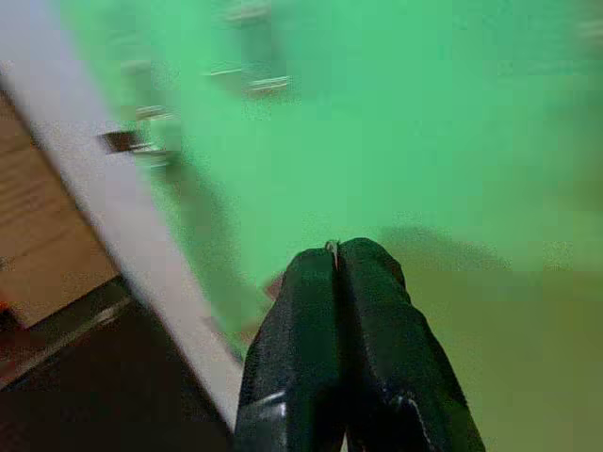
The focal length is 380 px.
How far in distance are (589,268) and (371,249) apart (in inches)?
1.85

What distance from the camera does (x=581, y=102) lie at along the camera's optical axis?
68mm

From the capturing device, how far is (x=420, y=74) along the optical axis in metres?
0.088

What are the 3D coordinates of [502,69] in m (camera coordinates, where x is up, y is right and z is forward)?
(0.031, 0.040, 0.075)

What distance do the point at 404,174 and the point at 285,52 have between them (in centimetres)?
5.3

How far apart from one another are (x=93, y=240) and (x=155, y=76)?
51.5 centimetres

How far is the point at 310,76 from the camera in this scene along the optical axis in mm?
113

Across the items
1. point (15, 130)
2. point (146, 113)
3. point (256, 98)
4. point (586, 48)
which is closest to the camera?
point (586, 48)

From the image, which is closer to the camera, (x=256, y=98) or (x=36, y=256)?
(x=256, y=98)

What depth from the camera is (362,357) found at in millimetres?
61

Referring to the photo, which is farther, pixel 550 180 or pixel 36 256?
pixel 36 256

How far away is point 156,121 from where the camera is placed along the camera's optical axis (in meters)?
0.218

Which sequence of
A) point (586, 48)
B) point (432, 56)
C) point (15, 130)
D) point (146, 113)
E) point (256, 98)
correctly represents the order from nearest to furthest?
1. point (586, 48)
2. point (432, 56)
3. point (256, 98)
4. point (146, 113)
5. point (15, 130)

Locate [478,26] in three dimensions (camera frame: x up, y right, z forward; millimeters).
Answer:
(39, 35, 75)

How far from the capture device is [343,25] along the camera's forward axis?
0.097m

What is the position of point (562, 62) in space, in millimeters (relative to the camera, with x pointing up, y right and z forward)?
(29, 47, 68)

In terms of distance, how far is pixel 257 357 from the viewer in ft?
0.212

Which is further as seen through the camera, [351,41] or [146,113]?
[146,113]

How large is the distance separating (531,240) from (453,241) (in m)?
0.020

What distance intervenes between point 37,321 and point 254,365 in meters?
0.680

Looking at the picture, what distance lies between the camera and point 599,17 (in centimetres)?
6.2

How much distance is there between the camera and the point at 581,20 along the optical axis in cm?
6.3

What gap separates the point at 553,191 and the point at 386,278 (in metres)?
0.039
